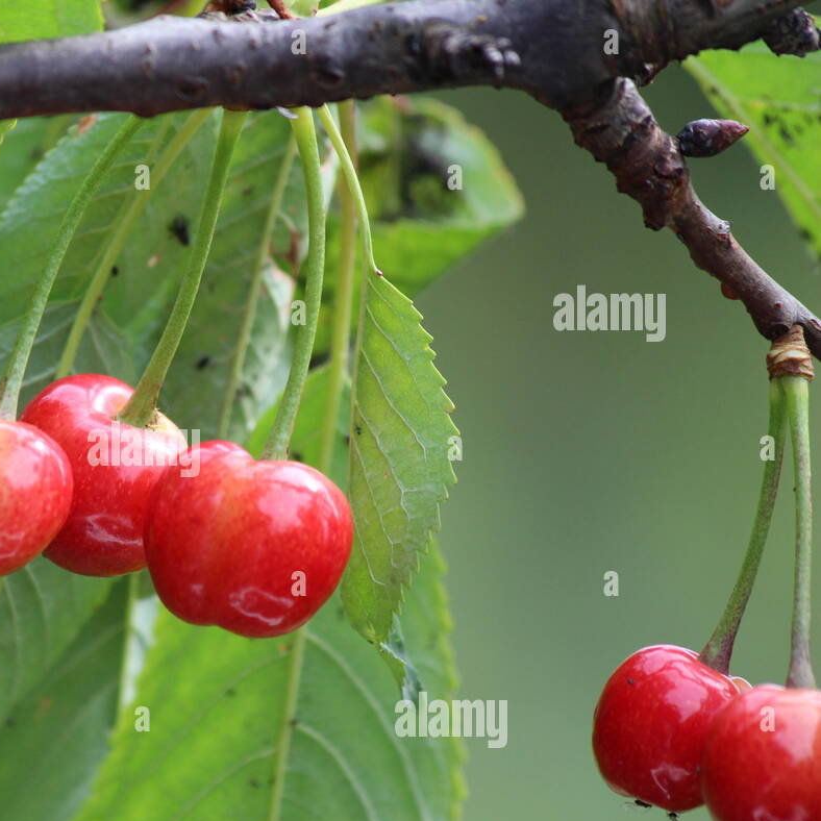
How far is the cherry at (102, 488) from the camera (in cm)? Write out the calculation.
Edge pixels: (103, 375), (103, 578)
Actual span ≈ 2.3 cm
Span in the image = 578 − 375 = 203 px
Focal length ≈ 4150 px
Depth = focal length × actual span / span in the image = 4150 × 2.3 / 203 = 47.0 cm
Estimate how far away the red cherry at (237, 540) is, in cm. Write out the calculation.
Edge pixels: (144, 540), (353, 540)
Actual span ≈ 2.3 cm
Span in the image = 353 − 144 = 209 px
Depth = focal length × actual span / span in the image = 4150 × 2.3 / 209 = 45.7 cm
